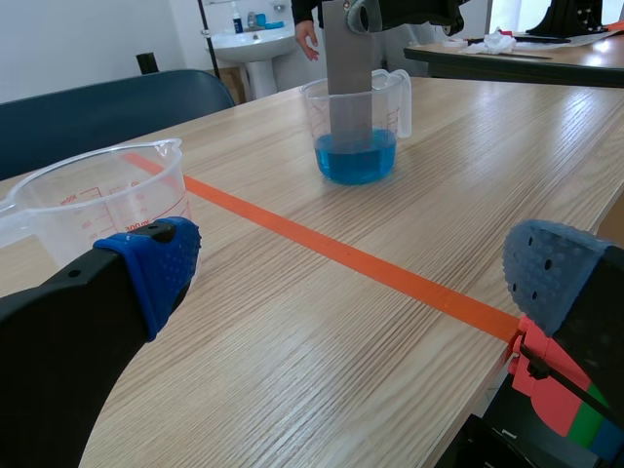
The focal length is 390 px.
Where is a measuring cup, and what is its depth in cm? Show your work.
Pixel: (356, 127)
Edges: (357, 94), (372, 181)
Size in pixels = √((372 − 357)² + (181 − 94)²) = 88 px
Actual size ≈ 8.2 cm
Distance = focal length × actual size / size in pixels = 390 × 8.2 / 88 = 36.3 cm
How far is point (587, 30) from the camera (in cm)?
97.9
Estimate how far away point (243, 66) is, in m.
2.452
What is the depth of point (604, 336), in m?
0.078
